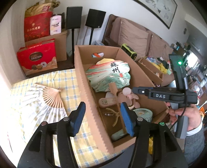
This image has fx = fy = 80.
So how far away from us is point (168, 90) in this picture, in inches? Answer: That's 4.9in.
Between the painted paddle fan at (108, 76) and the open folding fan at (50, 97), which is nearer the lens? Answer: The open folding fan is the nearer one.
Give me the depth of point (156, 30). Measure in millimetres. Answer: Close to 1076mm.
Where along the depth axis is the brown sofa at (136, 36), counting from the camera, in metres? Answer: Around 0.822m.
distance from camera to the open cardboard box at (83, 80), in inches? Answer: Estimated at 7.6in.
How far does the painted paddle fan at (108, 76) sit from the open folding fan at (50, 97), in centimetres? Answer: It's about 24.2cm.
